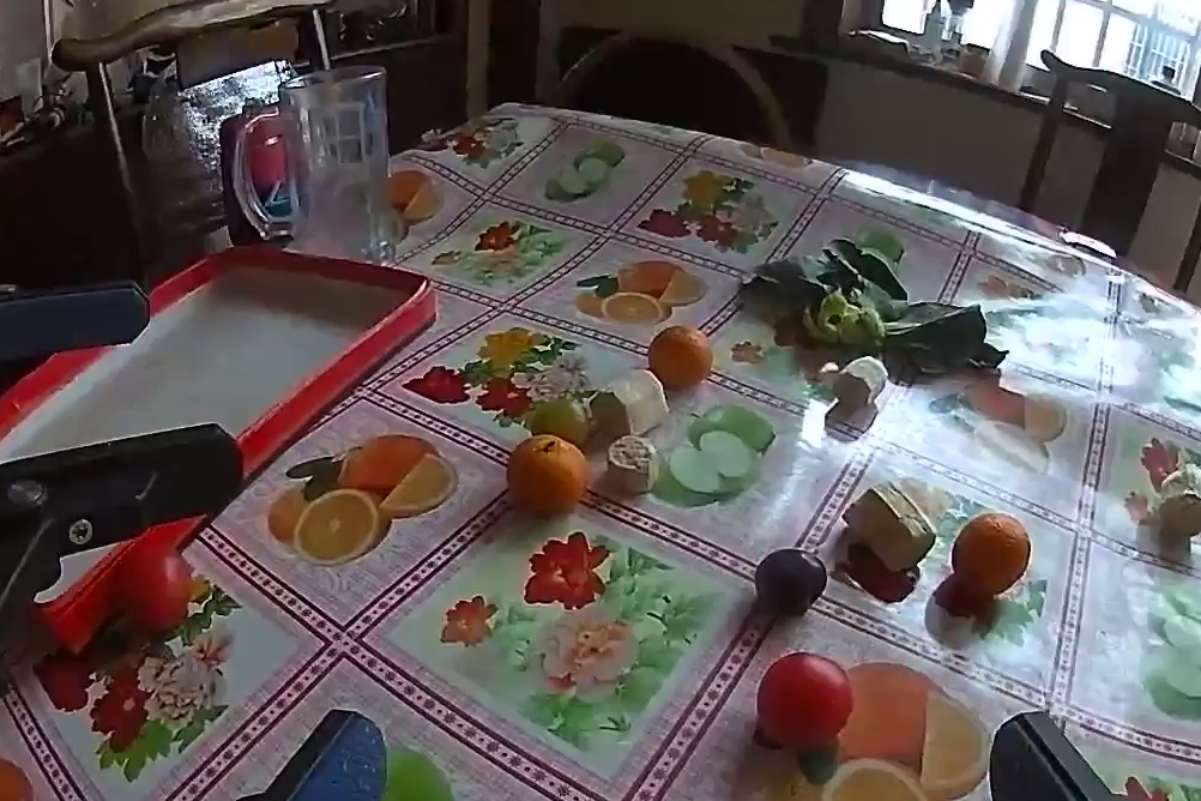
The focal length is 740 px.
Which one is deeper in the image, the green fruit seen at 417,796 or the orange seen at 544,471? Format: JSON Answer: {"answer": "orange"}
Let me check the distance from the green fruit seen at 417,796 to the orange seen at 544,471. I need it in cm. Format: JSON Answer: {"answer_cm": 14.3}
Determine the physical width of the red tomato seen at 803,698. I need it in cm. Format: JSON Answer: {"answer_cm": 3.1}
